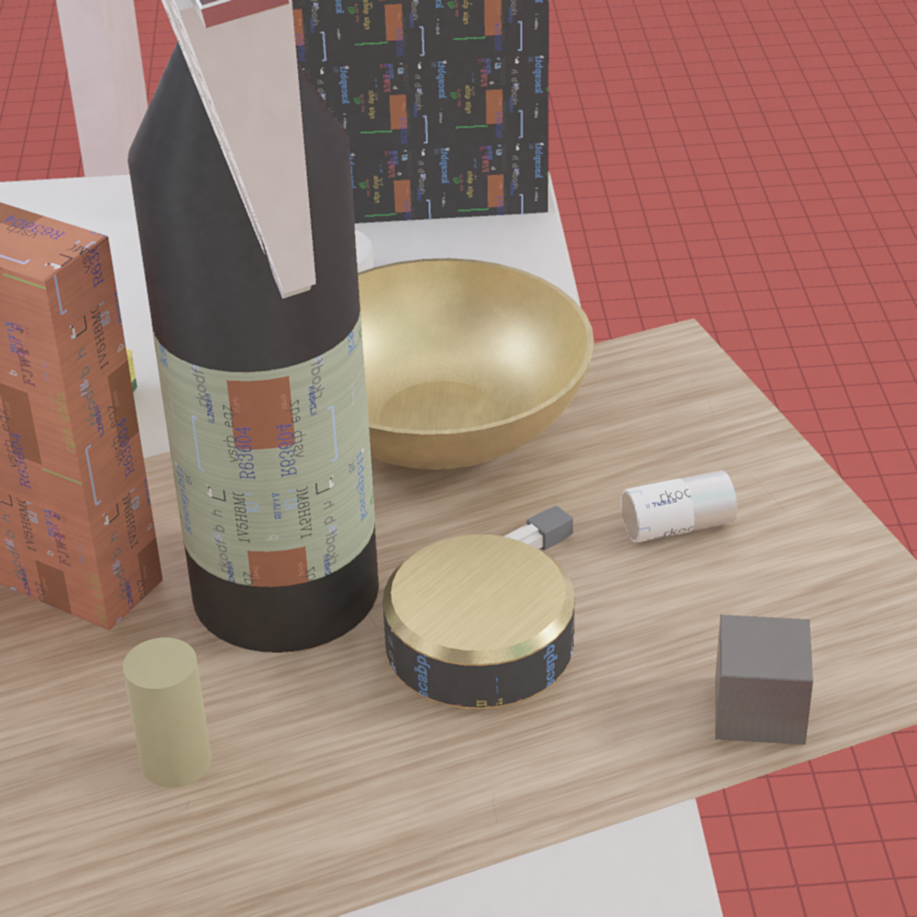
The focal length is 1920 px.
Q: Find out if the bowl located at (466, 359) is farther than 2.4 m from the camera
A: No
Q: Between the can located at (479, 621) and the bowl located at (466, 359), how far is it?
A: Roughly 0.239 m
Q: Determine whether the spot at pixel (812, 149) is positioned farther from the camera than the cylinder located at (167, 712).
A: Yes
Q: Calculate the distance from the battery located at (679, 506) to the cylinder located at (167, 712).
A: Roughly 0.271 m
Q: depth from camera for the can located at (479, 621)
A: Roughly 0.831 m
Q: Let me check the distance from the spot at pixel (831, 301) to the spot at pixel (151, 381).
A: Roughly 1.526 m
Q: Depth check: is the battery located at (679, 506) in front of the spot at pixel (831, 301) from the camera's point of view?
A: Yes
